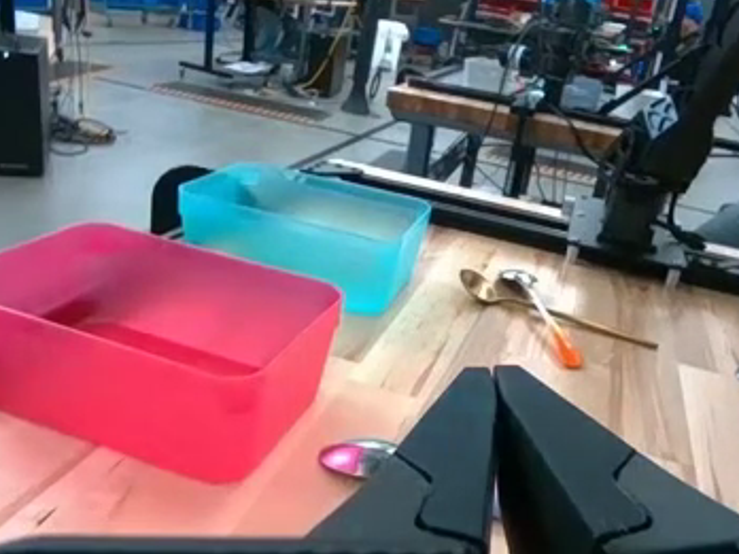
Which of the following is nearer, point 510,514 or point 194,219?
point 510,514

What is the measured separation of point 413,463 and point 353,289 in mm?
465

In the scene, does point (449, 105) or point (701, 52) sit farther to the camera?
point (449, 105)

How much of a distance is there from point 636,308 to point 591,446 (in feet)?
1.937

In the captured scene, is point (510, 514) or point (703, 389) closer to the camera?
point (510, 514)

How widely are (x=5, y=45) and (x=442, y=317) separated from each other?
11.229ft

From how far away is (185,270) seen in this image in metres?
0.449

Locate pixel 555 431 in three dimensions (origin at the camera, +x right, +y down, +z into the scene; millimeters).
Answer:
(22, 18, 78)

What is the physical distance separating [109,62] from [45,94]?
2234 millimetres

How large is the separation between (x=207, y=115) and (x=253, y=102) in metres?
0.696

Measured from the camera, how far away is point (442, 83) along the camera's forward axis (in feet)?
6.010

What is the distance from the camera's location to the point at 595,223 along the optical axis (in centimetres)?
77.0

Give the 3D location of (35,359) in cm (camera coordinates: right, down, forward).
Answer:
(-16.2, 4.0, 35.0)

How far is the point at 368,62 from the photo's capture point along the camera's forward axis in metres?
4.756

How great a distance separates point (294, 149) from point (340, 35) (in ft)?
3.493

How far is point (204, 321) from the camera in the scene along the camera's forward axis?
0.454m

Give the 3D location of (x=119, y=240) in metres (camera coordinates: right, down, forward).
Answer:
(-0.159, -0.023, 0.459)

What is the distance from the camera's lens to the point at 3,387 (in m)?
0.368

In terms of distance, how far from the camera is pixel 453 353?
500mm

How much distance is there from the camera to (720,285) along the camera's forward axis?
2.266ft

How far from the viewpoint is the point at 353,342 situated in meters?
0.499

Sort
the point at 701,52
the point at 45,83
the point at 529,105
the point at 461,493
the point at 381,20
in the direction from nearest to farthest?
1. the point at 461,493
2. the point at 701,52
3. the point at 529,105
4. the point at 45,83
5. the point at 381,20

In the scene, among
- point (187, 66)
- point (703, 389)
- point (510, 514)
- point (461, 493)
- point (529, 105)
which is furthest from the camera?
point (187, 66)
